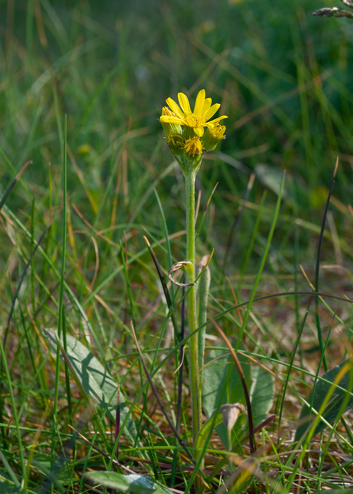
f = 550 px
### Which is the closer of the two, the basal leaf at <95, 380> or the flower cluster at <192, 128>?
flower cluster

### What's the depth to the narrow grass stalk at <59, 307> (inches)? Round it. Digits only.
7

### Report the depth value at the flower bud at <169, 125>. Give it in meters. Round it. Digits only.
0.17

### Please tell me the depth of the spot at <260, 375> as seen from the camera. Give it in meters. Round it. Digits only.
0.22

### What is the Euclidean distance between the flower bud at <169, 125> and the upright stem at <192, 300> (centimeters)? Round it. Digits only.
6

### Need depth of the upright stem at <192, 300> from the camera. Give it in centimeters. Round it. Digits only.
18

